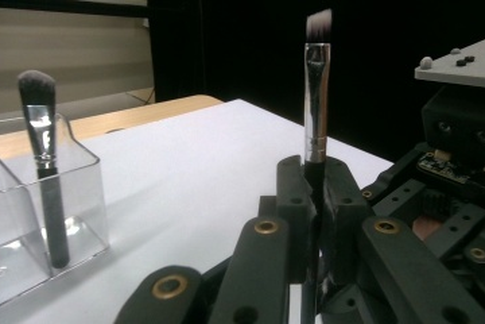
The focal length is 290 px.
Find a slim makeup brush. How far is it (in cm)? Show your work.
Position in the image: (37, 84)
Endpoints: (35, 71), (57, 268)
Span in the image = √((57 − 35)² + (268 − 71)²) = 198 px
Actual span ≈ 14.1 cm
Depth = focal length × actual span / span in the image = 290 × 14.1 / 198 = 20.7 cm
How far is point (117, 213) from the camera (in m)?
0.278
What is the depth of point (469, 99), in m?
0.139
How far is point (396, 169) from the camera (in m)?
0.172
